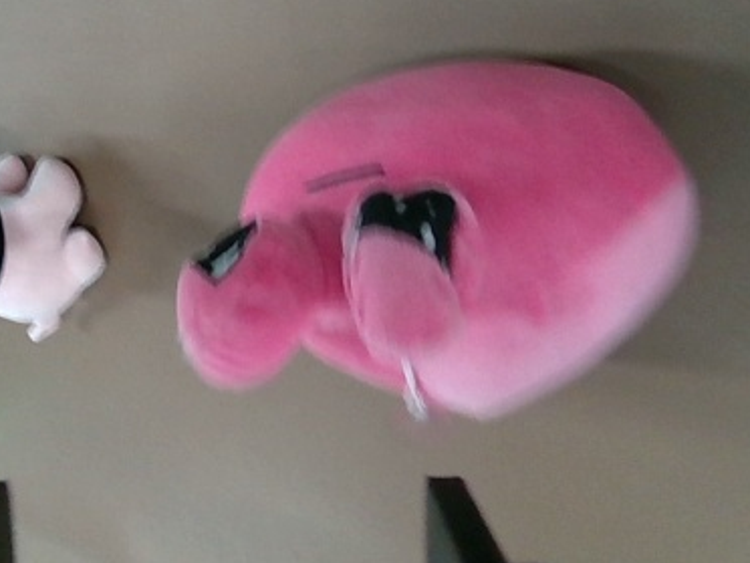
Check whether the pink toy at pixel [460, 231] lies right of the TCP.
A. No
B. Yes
B
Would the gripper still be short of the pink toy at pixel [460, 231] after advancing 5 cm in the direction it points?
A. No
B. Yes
B
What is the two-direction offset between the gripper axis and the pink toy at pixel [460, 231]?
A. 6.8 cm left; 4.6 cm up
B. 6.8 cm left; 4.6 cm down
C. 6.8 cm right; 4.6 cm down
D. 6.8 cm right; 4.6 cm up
D
